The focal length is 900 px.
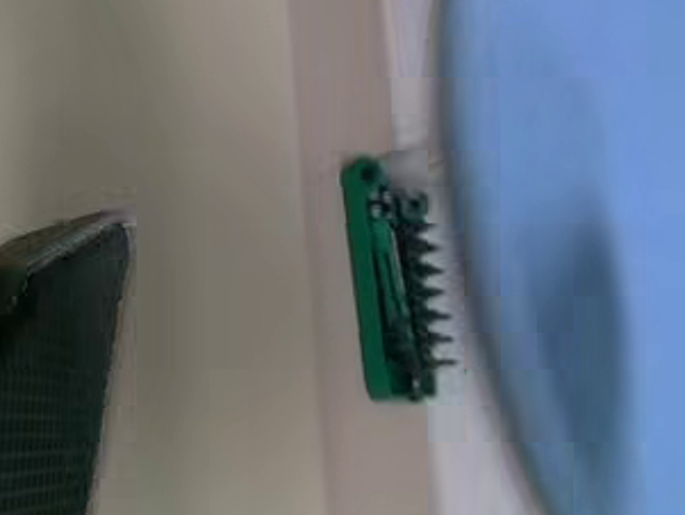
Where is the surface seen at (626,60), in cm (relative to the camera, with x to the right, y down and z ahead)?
(4.3, -3.0, 13.4)

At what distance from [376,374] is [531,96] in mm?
441

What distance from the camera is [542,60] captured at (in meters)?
0.122

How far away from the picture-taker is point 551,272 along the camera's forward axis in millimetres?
113

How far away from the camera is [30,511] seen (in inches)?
2.85

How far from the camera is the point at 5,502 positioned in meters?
0.068

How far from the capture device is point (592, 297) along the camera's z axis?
11.7 cm

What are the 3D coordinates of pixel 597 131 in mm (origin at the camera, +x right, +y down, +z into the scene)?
(37, -18, 127)

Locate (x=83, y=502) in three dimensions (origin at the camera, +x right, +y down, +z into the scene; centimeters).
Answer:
(-2.4, 2.3, 8.5)

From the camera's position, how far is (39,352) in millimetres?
74

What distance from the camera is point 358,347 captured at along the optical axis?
0.550 meters

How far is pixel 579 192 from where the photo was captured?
0.397ft

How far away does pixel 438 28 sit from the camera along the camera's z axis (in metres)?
0.097
